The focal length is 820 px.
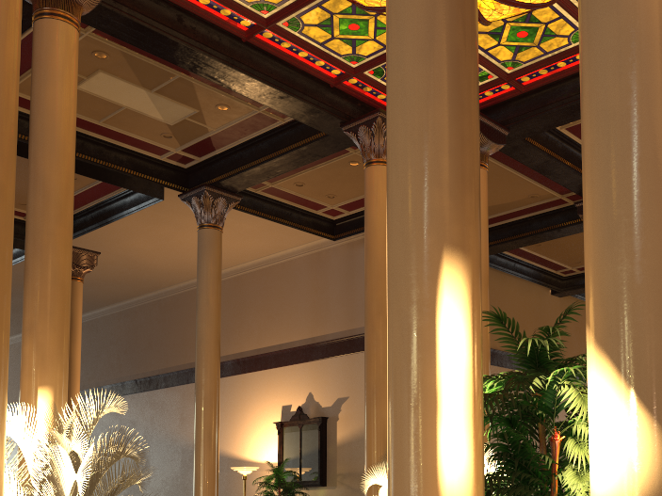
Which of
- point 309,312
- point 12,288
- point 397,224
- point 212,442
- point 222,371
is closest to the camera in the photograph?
point 397,224

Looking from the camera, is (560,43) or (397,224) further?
(560,43)

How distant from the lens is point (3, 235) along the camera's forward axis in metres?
6.04

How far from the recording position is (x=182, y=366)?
18.9 metres

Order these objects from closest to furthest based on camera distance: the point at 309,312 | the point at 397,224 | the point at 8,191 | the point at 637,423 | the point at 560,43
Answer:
the point at 637,423
the point at 397,224
the point at 8,191
the point at 560,43
the point at 309,312

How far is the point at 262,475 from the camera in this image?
16.2 m

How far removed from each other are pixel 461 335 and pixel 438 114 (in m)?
0.80

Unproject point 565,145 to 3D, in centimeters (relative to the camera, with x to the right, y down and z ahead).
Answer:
(320, -142, 1154)

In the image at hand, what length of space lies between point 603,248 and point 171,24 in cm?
735

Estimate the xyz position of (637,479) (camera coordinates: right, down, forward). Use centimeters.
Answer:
(85, 63, 212)

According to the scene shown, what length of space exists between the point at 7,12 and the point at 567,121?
6.38m

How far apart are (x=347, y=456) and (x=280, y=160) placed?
5.68 metres

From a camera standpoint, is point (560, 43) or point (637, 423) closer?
point (637, 423)

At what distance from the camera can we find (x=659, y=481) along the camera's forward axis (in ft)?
6.87

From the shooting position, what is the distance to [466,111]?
311 centimetres

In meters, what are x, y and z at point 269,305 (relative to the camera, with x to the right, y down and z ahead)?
(-1.24, 1.17, 17.07)

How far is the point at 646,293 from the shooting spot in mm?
2264

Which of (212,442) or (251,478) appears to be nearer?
(212,442)

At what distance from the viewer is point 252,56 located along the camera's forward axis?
9.68m

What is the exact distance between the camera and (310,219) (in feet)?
47.8

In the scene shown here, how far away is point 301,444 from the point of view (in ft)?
50.6

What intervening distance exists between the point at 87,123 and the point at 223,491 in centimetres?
845

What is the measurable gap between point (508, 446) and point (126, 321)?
1871cm
